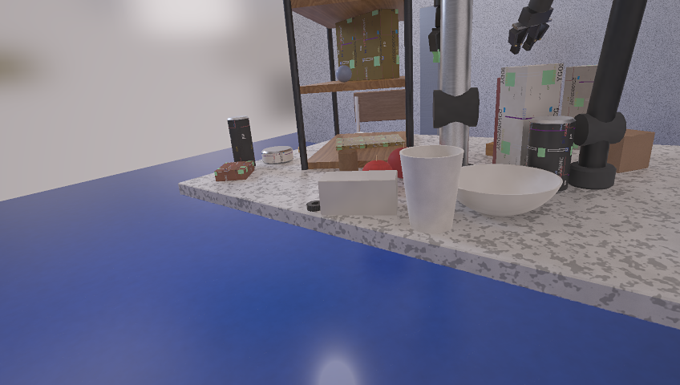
[request] Seen from the camera, which is farther off, point column 116, row 261 or point column 471, row 158?
[reply] point column 116, row 261
[request] farther from camera: the bowl at column 505, row 184 than the can at column 240, row 139? Answer yes or no.
[reply] no
[request] The cylinder at column 348, row 160 or point column 597, row 373: which one is nearer the camera?
[reply] the cylinder at column 348, row 160
[request] The cylinder at column 348, row 160 and the bowl at column 505, row 184: distance?
[reply] 33.1 cm
[request] Would point column 340, row 159 be farther from the viewpoint than point column 180, row 235? Answer yes or no.
[reply] no
[request] How much distance separates the camera from point column 599, row 163?
[reply] 60.5 cm
[request] The can at column 240, row 139 is how far from point column 599, row 163?
[reply] 74.7 cm
